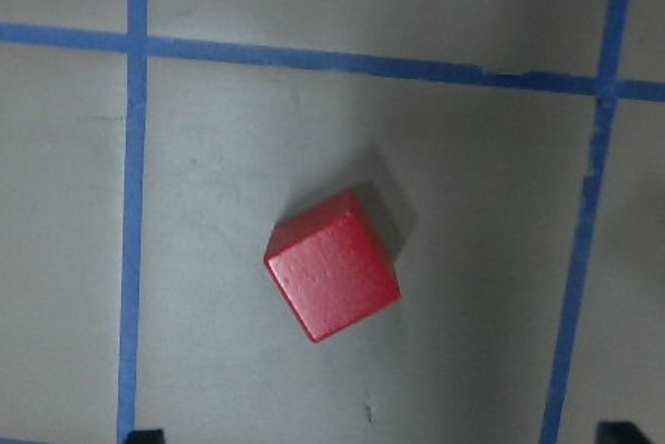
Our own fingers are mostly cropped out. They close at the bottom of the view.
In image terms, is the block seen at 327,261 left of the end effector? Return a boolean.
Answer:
true
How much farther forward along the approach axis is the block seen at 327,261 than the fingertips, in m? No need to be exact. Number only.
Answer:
0.16
